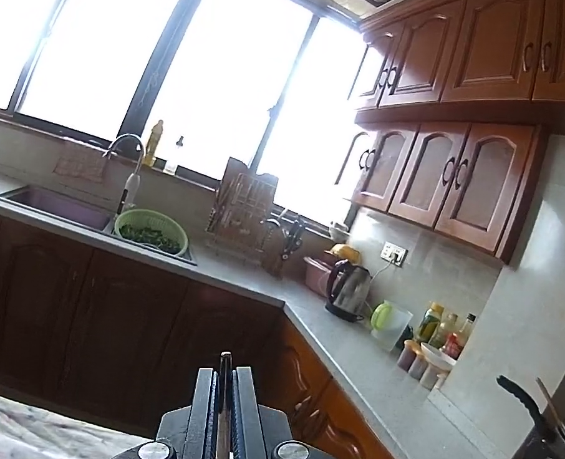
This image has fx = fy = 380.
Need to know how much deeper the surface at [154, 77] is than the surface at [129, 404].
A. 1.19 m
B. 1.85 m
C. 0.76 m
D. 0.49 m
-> D. 0.49 m
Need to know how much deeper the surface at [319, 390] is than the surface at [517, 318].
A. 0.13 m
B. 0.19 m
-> A. 0.13 m
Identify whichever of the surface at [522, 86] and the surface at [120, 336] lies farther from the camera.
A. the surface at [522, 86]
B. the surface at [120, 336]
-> B. the surface at [120, 336]
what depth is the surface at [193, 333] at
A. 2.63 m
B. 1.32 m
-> B. 1.32 m
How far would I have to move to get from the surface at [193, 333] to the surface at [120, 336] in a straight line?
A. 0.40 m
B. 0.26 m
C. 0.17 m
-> B. 0.26 m
